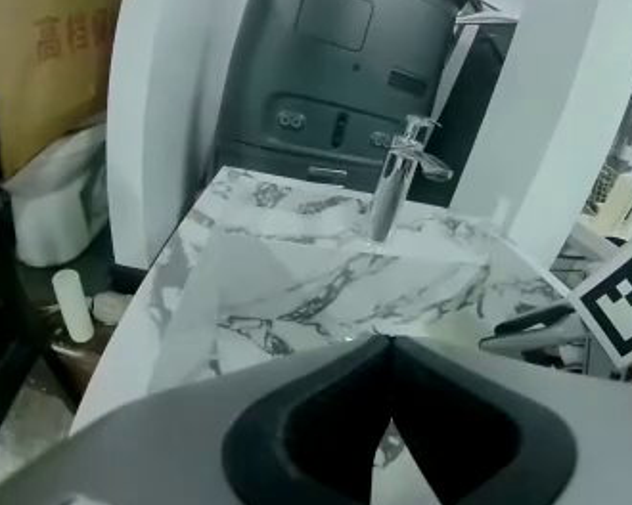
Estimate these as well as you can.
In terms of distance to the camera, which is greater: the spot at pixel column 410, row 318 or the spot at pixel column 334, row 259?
the spot at pixel column 410, row 318

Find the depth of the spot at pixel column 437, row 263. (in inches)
~15.1 inches

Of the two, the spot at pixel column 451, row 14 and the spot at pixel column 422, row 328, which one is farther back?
the spot at pixel column 451, row 14

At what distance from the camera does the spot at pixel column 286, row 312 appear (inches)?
~16.1 inches

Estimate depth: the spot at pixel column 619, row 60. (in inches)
~11.2 inches

